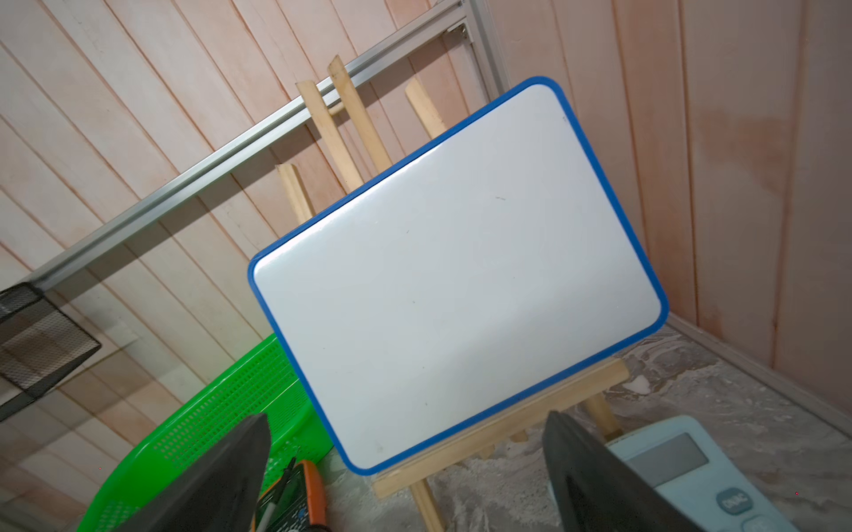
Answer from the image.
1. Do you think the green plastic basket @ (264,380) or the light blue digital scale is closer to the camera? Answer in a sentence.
It looks like the light blue digital scale is nearer.
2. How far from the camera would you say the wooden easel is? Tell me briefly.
Close to 234 millimeters.
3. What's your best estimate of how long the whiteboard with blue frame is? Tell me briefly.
302 millimeters end to end.
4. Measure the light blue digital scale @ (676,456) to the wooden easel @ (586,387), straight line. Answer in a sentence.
The distance is about 70 millimeters.
